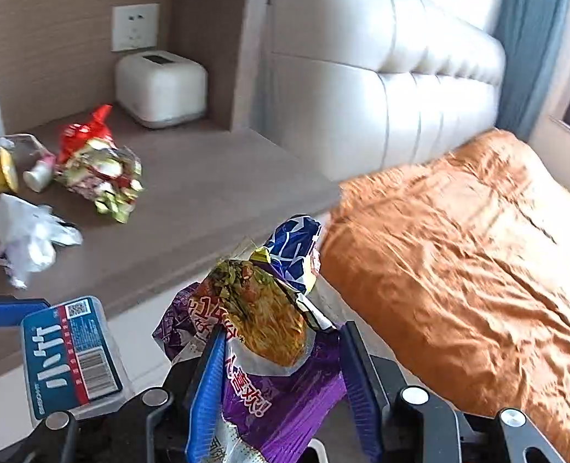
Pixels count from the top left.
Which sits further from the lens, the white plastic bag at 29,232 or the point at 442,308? The point at 442,308
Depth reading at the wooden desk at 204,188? Approx. 0.366 m
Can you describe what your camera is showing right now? My gripper is holding crumpled, colorful wrappers beside a countertop with more litter on it, and there is a bed with a padded headboard on the right.
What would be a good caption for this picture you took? A gripper clears crumpled wrappers in a bedroom.
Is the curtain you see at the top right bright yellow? No, the curtain at the top right is blue.
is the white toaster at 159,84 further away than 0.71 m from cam No
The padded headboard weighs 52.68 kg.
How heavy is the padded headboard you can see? 52.68 kg
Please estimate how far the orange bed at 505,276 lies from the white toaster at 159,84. Approx. 0.903 m
